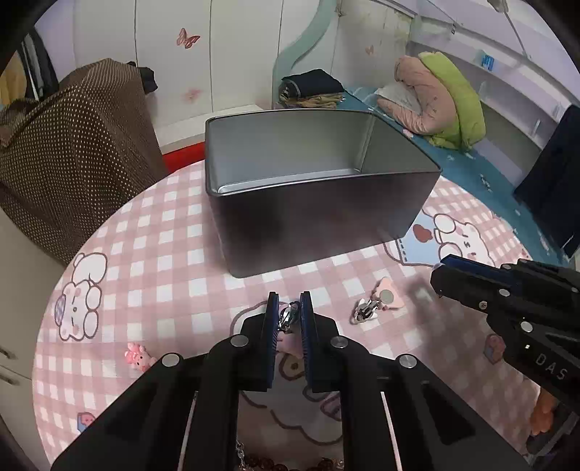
Does the point at (449, 154) lie farther from the camera than the point at (399, 138)?
[A] No
[B] Yes
B
Does the point at (228, 95) lie farther from the camera than the point at (229, 161)?
[A] No
[B] Yes
B
Does the point at (307, 79) lie farther from the camera than the point at (100, 253)?
[A] No
[B] Yes
B
Check whether the distance from the camera to the point at (230, 279) exceeds 0.11 m.
[A] Yes
[B] No
A
Any idea how far the point at (100, 253) is from the point at (228, 95)?
[A] 0.94 m
[B] 1.33 m
B
